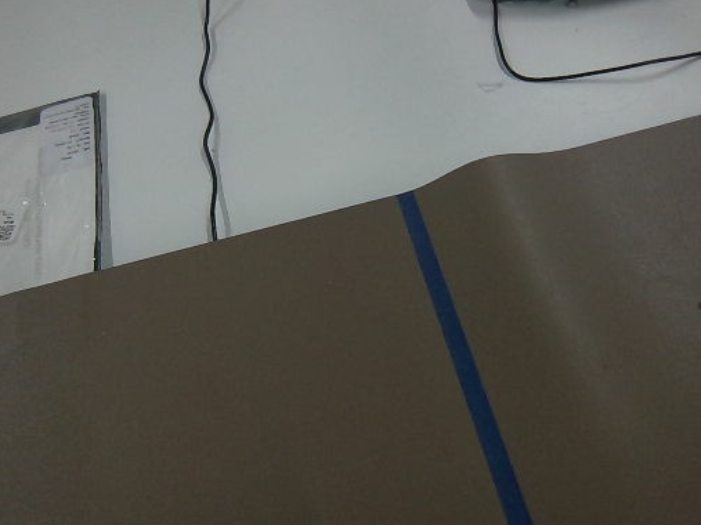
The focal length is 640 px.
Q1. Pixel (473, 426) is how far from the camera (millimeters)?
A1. ~295 millimeters

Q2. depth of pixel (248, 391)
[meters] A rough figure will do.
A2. ~0.32 meters

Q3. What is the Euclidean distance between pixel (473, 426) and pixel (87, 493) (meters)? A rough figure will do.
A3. ~0.19 meters

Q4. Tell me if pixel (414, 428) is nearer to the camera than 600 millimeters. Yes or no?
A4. Yes

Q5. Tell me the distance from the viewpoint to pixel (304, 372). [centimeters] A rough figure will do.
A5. ~32 centimeters

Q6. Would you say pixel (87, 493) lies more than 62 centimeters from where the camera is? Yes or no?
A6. No

